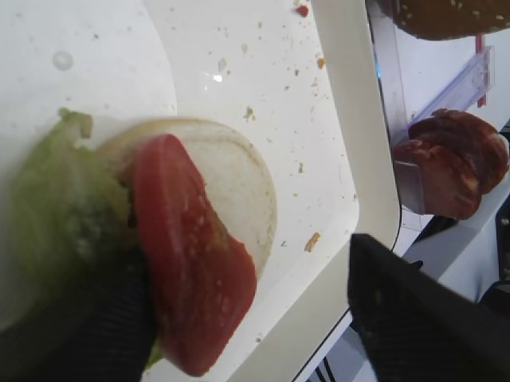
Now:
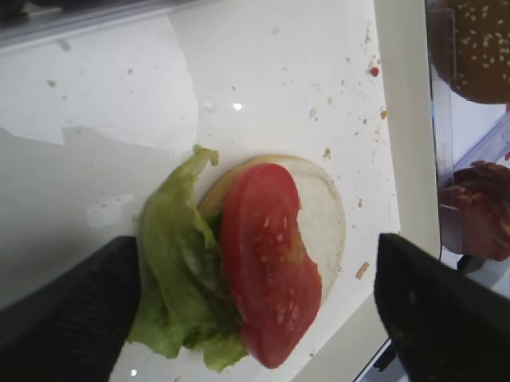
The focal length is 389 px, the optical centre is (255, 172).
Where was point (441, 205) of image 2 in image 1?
[397, 163]
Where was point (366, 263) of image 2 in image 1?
[317, 234]
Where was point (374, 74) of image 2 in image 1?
[303, 14]
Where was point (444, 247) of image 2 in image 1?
[405, 208]
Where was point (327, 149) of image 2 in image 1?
[248, 108]
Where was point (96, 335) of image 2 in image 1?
on the gripper
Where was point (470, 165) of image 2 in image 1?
[431, 115]
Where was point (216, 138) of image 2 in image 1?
[80, 102]
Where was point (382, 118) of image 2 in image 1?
[320, 67]
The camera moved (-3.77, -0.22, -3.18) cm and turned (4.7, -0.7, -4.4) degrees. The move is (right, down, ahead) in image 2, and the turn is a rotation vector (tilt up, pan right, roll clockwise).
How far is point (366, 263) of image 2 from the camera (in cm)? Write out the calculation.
Match in image 1: (317, 234)
Lens distortion: small
Without the rotation = (317, 234) rotated by (-4.7, 0.7, 4.4) degrees = (317, 272)
Parallax in x = 317 - 366 = -49 px
Pixels from centre = 317 - 255 = 62 px
Depth = (focal length · move right - pixels from centre · move ahead) / parallax = (389 · (-3.77) - 62 · (-3.18)) / (-49) = (-1466.53 - (-197.16)) / (-49) = -1269.37 / (-49) = 25.9 cm
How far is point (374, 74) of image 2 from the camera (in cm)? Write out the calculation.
Match in image 1: (303, 14)
Lens distortion: small
Without the rotation = (303, 14) rotated by (-4.7, 0.7, 4.4) degrees = (317, 54)
Parallax in x = 317 - 374 = -57 px
Pixels from centre = 317 - 255 = 62 px
Depth = (focal length · move right - pixels from centre · move ahead) / parallax = (389 · (-3.77) - 62 · (-3.18)) / (-57) = (-1466.53 - (-197.16)) / (-57) = -1269.37 / (-57) = 22.3 cm
